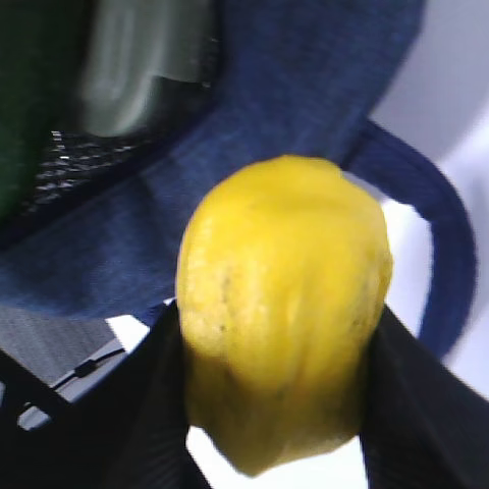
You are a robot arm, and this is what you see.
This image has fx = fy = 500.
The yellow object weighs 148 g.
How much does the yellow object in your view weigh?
148 g
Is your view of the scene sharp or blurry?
Somewhat blurry
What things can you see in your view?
Yellow rounded object, dark blue fabric with a strap, black gripper fingers
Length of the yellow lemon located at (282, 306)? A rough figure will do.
I'd guess 6 centimetres.
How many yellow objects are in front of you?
There is one yellow object.
